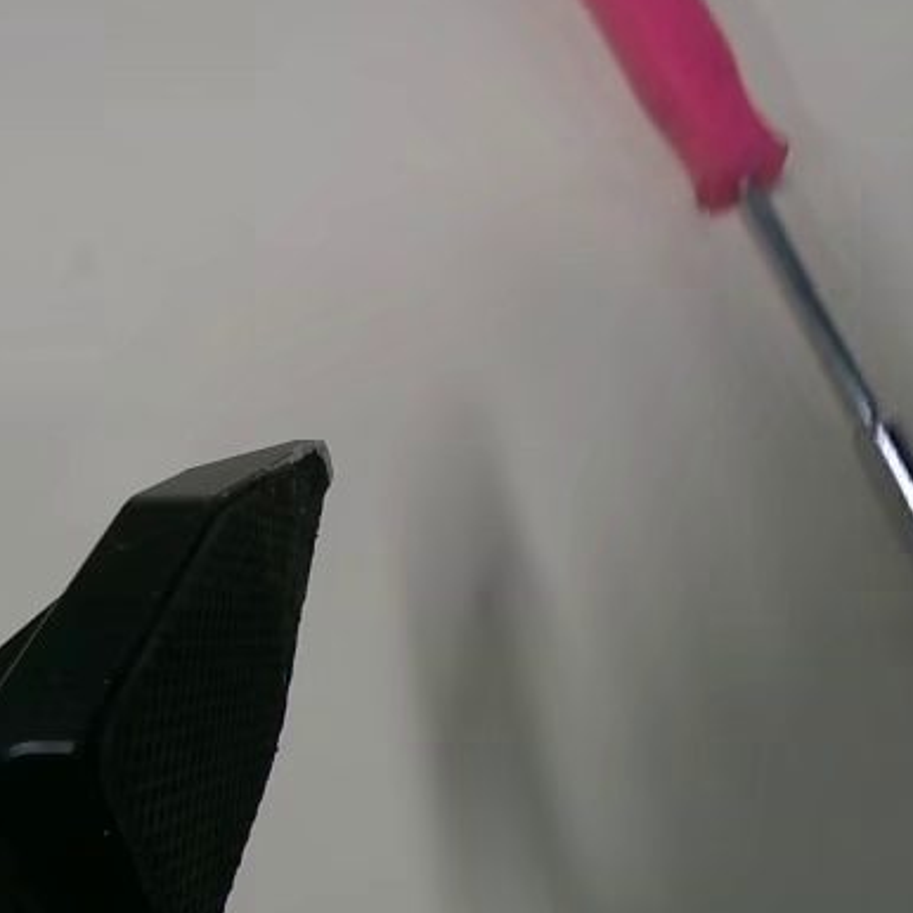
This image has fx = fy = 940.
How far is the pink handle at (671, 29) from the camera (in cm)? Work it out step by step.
Actual size: about 2.1 cm
Opposite edges: (617, 61), (708, 9)
Size in the image = sqrt((708 - 617)^2 + (61 - 9)^2) = 105 px
Depth = focal length * actual size / size in the image = 940 * 2.1 / 105 = 18.8 cm
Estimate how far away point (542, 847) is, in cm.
14.2
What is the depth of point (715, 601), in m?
0.159
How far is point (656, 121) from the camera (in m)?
0.198
